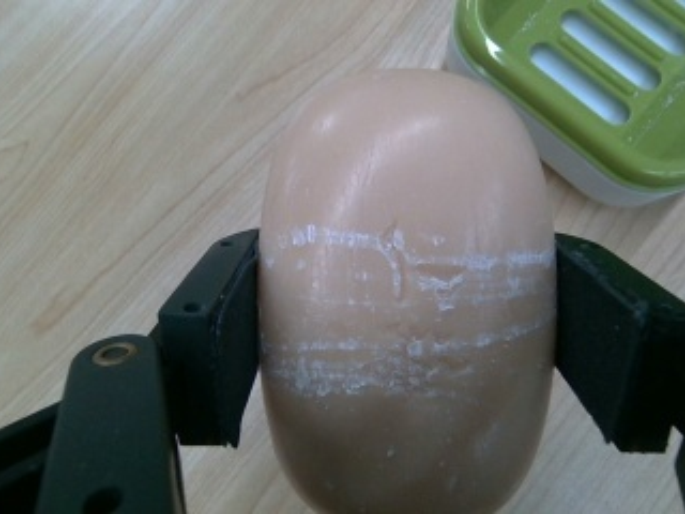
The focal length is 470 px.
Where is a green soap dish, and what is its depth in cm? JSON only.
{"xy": [641, 80], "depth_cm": 16.5}
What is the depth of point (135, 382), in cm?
6.2
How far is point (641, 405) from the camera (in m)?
0.069
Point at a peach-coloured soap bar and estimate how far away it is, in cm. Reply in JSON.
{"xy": [407, 292], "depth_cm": 7.0}
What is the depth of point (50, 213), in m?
0.181
